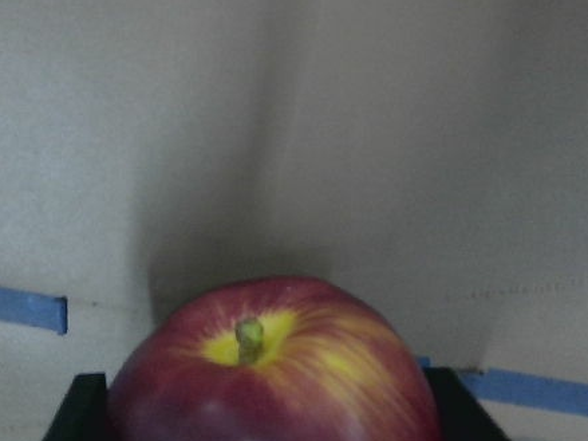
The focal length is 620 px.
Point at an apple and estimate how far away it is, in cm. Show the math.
Location: (275, 384)
Opposite edges: (113, 383), (426, 383)
Span in the image = 426 - 113 = 313 px
Physical span ~ 6.7 cm
Distance from the camera = focal length * physical span / span in the image = 620 * 6.7 / 313 = 13.3 cm
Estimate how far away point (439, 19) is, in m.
0.148
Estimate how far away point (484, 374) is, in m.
0.170
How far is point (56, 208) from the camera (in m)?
0.162
